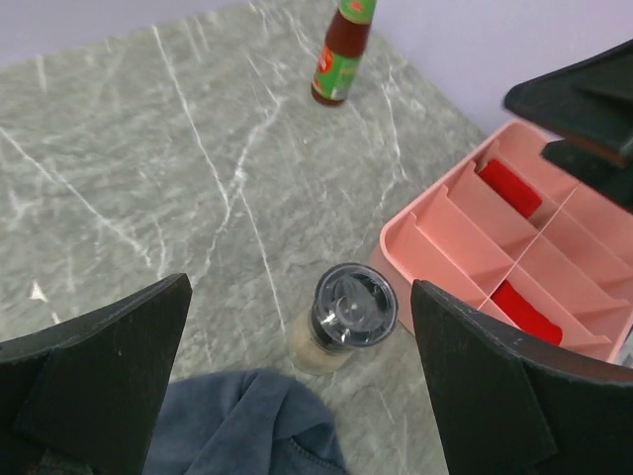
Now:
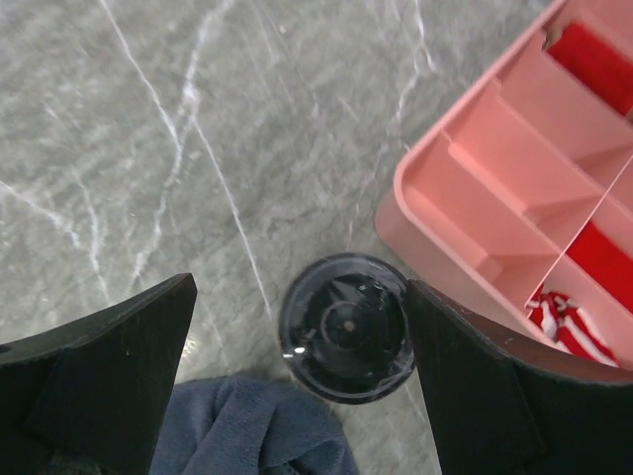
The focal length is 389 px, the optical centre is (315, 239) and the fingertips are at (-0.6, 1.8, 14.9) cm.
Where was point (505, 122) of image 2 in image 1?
[451, 212]
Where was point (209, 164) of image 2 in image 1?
[248, 222]
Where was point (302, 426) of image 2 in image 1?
[304, 409]
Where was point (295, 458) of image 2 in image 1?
[298, 433]
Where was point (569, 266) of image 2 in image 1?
[493, 306]
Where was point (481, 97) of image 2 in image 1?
[435, 195]
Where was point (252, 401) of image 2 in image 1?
[271, 383]
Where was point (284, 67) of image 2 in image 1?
[304, 165]
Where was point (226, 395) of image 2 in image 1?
[252, 378]
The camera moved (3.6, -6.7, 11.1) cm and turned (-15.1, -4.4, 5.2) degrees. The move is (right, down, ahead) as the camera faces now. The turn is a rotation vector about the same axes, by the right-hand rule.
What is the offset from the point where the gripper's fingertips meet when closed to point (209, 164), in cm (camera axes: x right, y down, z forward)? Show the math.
Same point in image 1: (248, 222)
Lens distortion: small
With the camera's turn undone = (248, 222) rotated by (15.1, 4.4, -5.2) degrees = (270, 122)
Shift in x = 270 - 209 = 61 px
Pixels from centre = 270 - 315 = -45 px
Depth = (focal length × move right - pixels from centre × move ahead) / shift = (389 × 3.6 - (-45) × 11.1) / 61 = (1400.4 - (-499.5)) / 61 = 1899.9 / 61 = 31.1 cm
Right of the camera = (x - centre x) × depth / focal length = (209 - 315) × 31.1 / 389 = -8.5 cm
Down from the camera = (y - centre y) × depth / focal length = (164 - 239) × 31.1 / 389 = -6.0 cm
Offset = (right, down, depth) - fingertips = (-8.5, -6.0, 31.1) - (-0.6, 1.8, 14.9) = (-7.9, -7.8, 16.2) cm
If I closed now, would that point be between the fingertips? no
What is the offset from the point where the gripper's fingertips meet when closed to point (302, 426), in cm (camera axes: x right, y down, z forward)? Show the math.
Same point in image 1: (304, 409)
Lens distortion: small
With the camera's turn undone = (304, 409) rotated by (15.1, 4.4, -5.2) degrees = (344, 296)
Shift in y = 296 - 426 = -130 px
Pixels from centre = 296 - 239 = 57 px
Depth = (focal length × move down - pixels from centre × move ahead) / shift = (389 × (-6.7) - 57 × 11.1) / (-130) = (-2606.3 - 632.7) / (-130) = -3239 / (-130) = 24.9 cm
Right of the camera = (x - centre x) × depth / focal length = (302 - 315) × 24.9 / 389 = -0.8 cm
Down from the camera = (y - centre y) × depth / focal length = (426 - 239) × 24.9 / 389 = 12.0 cm
Offset = (right, down, depth) - fingertips = (-0.8, 12.0, 24.9) - (-0.6, 1.8, 14.9) = (-0.2, 10.2, 10.0) cm
If I closed now, would that point be between the fingertips? no
